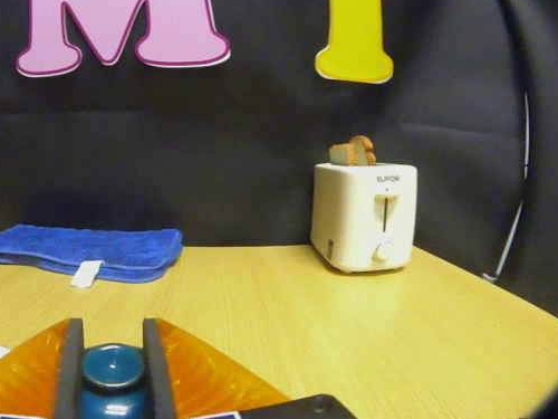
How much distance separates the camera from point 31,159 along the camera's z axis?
56.6cm

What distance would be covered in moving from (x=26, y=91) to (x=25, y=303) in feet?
1.525

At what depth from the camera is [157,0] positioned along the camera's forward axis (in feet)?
1.669

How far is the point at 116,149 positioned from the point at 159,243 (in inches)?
8.36

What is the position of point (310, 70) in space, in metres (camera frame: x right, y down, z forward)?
(0.074, -0.265, 0.601)

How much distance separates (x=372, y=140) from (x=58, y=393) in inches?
25.95

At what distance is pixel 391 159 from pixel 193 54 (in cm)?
42.2

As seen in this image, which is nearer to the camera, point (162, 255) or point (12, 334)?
point (12, 334)

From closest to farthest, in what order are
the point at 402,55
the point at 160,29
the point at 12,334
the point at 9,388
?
the point at 9,388 < the point at 12,334 < the point at 160,29 < the point at 402,55

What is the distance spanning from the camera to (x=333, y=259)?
0.538 metres

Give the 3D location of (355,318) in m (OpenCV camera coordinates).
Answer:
(0.097, 0.136, 0.390)

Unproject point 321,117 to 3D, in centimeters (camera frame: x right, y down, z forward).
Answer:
(8.7, -17.9, 63.9)

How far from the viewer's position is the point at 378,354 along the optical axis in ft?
1.020

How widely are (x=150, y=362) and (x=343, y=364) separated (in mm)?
243

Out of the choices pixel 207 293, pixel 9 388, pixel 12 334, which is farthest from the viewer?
pixel 207 293

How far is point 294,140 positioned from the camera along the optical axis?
0.651 m

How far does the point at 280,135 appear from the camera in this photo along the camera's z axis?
2.111 feet

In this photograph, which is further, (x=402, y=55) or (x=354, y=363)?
(x=402, y=55)

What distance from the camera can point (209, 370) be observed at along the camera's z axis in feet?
0.348

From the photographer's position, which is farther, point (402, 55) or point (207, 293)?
point (402, 55)

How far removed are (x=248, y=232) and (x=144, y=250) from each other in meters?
0.212

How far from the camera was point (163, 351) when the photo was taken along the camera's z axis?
0.114 meters

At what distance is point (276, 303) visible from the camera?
0.445 metres
